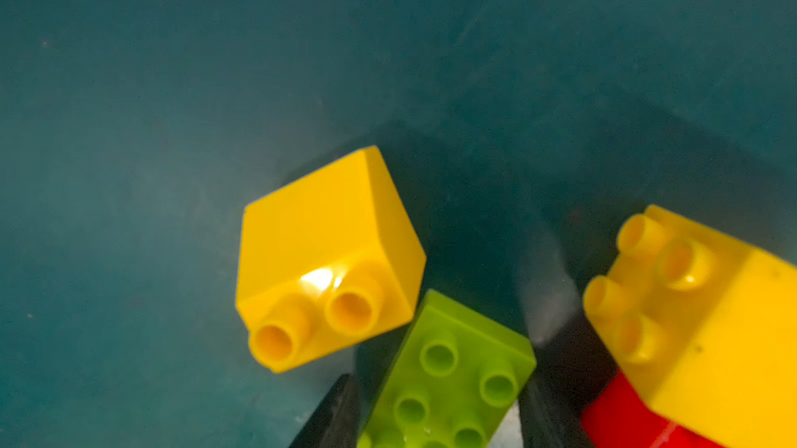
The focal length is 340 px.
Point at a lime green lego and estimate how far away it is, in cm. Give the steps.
Pixel: (448, 378)
Edge pixels: (388, 373), (498, 427)
Size in the image = sqrt((498 - 388)^2 + (427 - 373)^2) = 123 px
Real size: about 3.0 cm
Depth = focal length * real size / size in the image = 340 * 3.0 / 123 = 8.3 cm
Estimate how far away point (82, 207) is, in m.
0.095
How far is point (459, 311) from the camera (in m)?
0.088
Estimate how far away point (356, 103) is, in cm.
8.5
